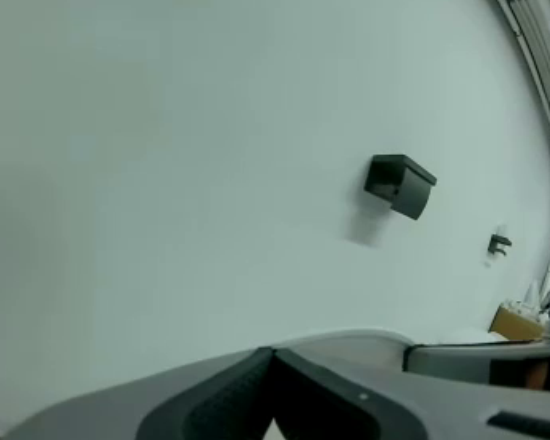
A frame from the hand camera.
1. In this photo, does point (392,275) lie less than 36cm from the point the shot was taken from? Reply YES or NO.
NO.
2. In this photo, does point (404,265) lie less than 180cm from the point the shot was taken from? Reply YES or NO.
YES.
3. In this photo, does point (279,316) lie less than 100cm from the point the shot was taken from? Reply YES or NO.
YES.
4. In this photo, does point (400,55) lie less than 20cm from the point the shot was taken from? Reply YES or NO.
NO.
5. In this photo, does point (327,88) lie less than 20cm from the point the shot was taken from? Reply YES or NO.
NO.
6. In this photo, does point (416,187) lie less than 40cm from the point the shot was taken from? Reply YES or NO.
NO.
